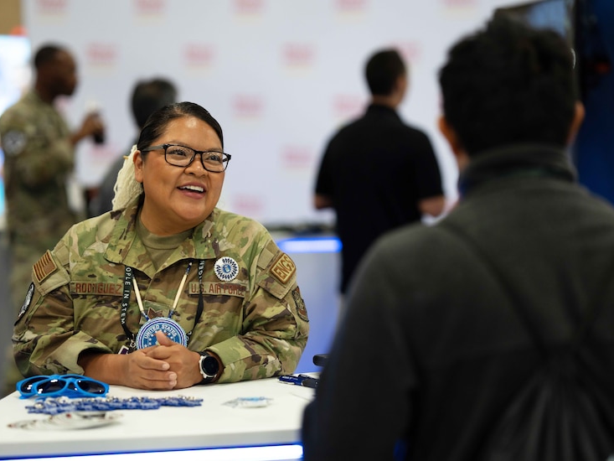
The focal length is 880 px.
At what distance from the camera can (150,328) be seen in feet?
7.39

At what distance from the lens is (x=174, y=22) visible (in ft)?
22.8

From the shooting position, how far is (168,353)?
6.91 ft

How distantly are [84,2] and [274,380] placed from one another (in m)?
5.26

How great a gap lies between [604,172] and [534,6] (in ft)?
3.13

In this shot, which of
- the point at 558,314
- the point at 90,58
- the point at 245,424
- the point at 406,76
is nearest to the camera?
the point at 558,314

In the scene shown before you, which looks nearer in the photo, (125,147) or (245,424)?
(245,424)

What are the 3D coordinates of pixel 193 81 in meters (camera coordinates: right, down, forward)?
(-0.89, -1.17, 6.98)

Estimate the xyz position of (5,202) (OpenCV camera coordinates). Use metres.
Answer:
(-1.66, -0.15, 4.85)

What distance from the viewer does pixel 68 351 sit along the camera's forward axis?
219cm

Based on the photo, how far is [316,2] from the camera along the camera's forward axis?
7.10m

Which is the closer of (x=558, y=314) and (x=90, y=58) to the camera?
(x=558, y=314)

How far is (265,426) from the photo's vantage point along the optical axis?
1772mm

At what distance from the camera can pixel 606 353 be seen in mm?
1227

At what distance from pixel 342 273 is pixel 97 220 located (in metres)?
2.38

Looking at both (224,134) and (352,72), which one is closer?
(224,134)

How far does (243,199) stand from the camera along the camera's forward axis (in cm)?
705

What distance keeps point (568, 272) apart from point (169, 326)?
1279 millimetres

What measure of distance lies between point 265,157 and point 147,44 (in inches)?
50.3

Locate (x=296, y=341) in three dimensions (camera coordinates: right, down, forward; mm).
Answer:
(-27, 299, 2381)

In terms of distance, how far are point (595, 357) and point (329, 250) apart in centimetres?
385

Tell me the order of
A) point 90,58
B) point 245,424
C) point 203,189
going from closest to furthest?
point 245,424 → point 203,189 → point 90,58

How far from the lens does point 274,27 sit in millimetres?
7056
